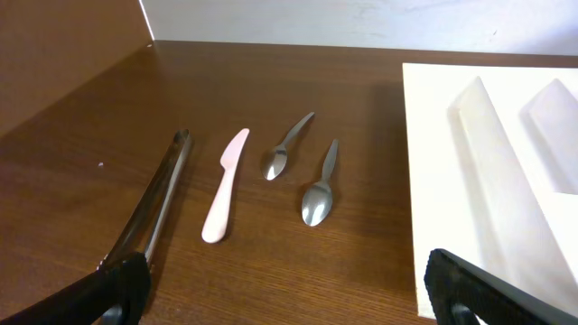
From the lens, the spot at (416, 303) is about 0.17 m away.
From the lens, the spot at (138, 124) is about 0.42 m away.
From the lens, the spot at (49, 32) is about 0.47 m away.
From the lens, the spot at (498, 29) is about 0.48 m away.
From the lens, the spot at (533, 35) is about 0.47 m away.
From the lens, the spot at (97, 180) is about 0.34 m away.
